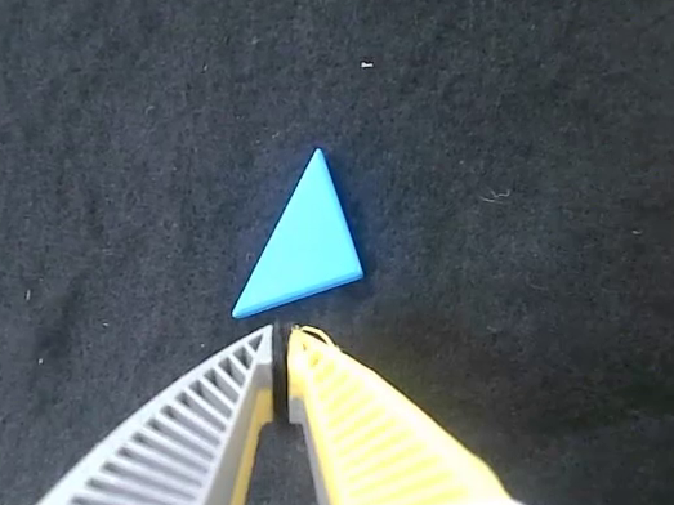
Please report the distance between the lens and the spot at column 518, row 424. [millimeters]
I'd estimate 136 millimeters.
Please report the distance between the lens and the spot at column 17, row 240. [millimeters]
I'd estimate 161 millimeters.
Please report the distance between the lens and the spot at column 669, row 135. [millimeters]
I'd estimate 142 millimeters.
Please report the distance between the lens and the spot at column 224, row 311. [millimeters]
I'd estimate 149 millimeters.
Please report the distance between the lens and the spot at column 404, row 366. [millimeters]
I'd estimate 141 millimeters.
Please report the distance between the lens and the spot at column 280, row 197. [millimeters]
I'd estimate 152 millimeters.
